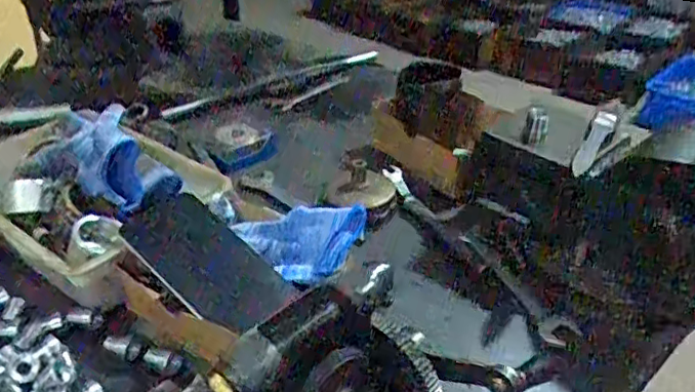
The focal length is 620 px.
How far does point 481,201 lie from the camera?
0.613 m

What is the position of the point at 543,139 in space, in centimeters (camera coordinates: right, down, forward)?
(17.3, -5.0, 54.9)

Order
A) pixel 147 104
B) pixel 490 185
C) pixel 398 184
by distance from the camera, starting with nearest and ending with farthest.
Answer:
pixel 490 185, pixel 398 184, pixel 147 104

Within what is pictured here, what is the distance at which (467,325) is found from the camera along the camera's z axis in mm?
532

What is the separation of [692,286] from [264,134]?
1.603ft

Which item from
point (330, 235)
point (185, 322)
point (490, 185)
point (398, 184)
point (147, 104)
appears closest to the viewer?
point (185, 322)

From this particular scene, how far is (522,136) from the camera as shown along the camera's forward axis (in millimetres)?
525

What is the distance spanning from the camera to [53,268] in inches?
20.27

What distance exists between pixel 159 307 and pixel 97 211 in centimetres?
12.7

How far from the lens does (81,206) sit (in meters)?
0.563

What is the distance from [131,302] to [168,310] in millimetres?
35

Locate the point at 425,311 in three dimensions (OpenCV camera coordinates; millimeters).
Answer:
(67, 99, 537)

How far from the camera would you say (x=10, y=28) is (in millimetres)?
1067

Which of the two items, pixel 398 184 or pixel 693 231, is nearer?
pixel 693 231

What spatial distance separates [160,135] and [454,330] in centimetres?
44.1

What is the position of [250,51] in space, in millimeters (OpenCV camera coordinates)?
(-124, -185, 802)

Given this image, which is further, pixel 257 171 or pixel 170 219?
pixel 257 171

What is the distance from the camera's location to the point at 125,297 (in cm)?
49.5

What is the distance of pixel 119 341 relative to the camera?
0.495 meters

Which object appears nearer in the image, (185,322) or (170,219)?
(185,322)

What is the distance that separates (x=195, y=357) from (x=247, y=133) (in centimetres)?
35.0

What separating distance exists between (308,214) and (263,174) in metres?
0.186

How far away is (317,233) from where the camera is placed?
20.87 inches
